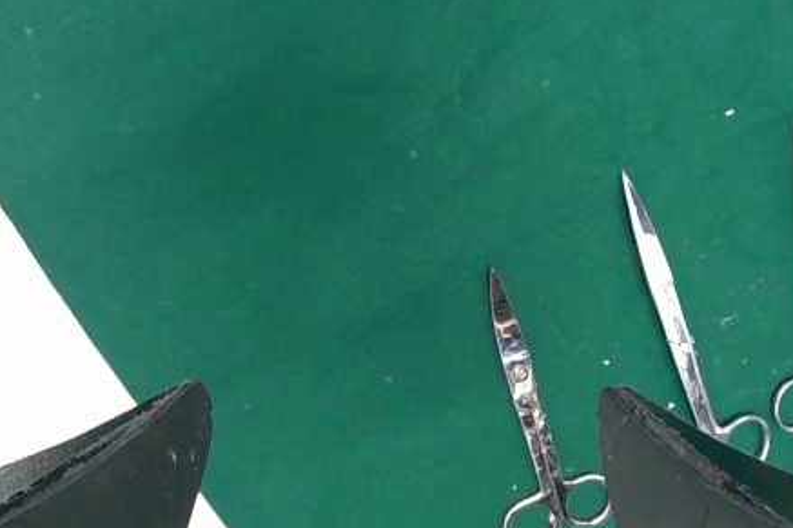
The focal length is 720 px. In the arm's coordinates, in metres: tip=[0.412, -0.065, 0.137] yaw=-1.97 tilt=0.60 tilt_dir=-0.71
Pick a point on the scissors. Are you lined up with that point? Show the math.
Scissors: pixel (552, 496)
Going straight down, the gripper lands at: (355, 266)
Gap right in the picture ~ 0.083 m
Gap up in the picture ~ -0.107 m
Picture right, in the arm's axes = (cos(yaw), sin(yaw)) = (cos(-1.97), sin(-1.97)) = (-0.389, -0.921)
Picture up, in the arm's axes = (-sin(yaw), cos(yaw)) = (0.921, -0.389)
Move = gap right * picture right + gap up * picture up = 0.083 * (-0.389, -0.921) + (-0.107) * (0.921, -0.389) = (-0.131, -0.035) m
Target = tip + move = (0.412, -0.065) + (-0.131, -0.035) = (0.281, -0.100) m
Length of the move = sqrt((-0.131)**2 + (-0.035)**2) = 0.136 m
Lined up (within 0.02 m)? 0.136 >= 0.02, so no
